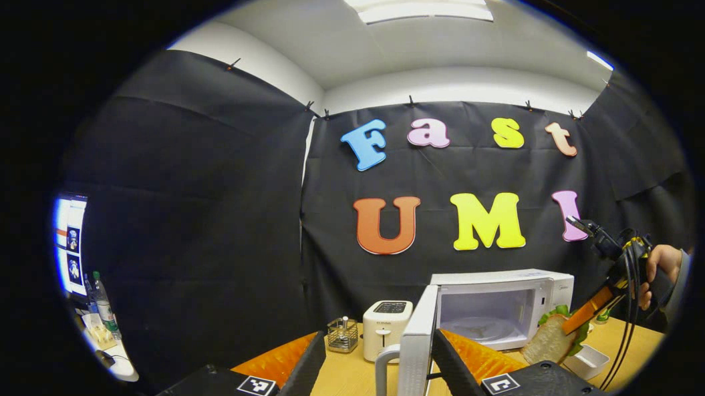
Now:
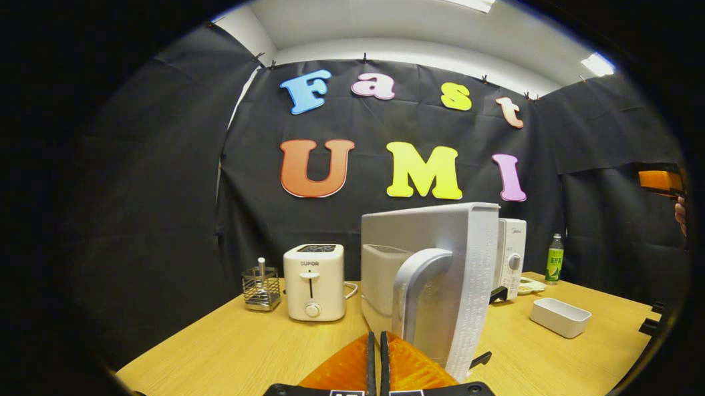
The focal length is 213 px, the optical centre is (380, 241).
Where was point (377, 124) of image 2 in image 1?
[439, 176]
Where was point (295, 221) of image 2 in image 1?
[371, 275]
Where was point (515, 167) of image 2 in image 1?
[575, 203]
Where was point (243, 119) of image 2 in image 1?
[314, 177]
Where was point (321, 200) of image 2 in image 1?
[395, 256]
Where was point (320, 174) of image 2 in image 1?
[392, 232]
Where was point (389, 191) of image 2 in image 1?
[456, 245]
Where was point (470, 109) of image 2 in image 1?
[524, 145]
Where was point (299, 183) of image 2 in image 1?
[374, 241]
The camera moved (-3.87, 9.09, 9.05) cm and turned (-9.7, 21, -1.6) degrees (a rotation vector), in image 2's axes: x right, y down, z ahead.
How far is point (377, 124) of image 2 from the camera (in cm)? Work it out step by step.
Same point in image 1: (439, 176)
Lens distortion: too large to triangulate
Depth ≈ 81.7 cm
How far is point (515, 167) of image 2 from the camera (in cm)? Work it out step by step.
Same point in image 1: (575, 203)
Lens distortion: too large to triangulate
Depth ≈ 87.4 cm
